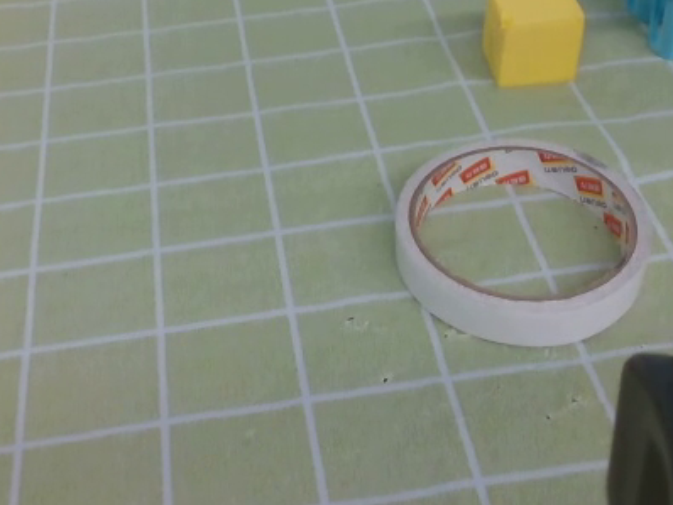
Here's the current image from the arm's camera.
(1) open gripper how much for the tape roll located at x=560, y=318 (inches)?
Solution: 3.6 in
